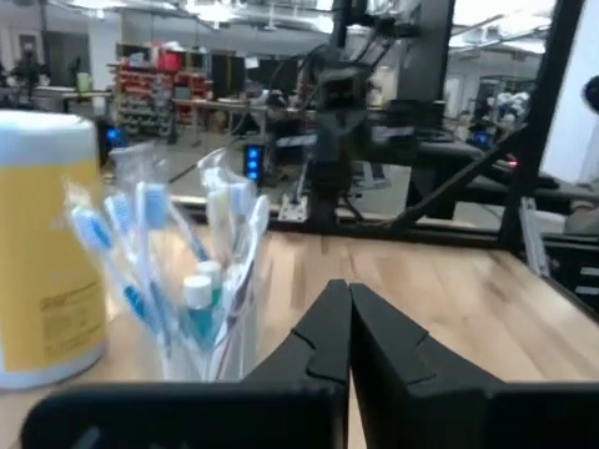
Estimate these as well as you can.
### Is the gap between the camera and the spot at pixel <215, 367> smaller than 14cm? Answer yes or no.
No

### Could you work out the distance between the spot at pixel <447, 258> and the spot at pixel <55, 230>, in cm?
Best guess: 62.5cm.

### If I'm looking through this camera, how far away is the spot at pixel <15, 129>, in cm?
It's 29.6cm away.

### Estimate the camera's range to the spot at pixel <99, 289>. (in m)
The camera is 0.383m from the spot at pixel <99, 289>.

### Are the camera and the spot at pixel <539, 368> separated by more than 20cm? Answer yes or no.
Yes

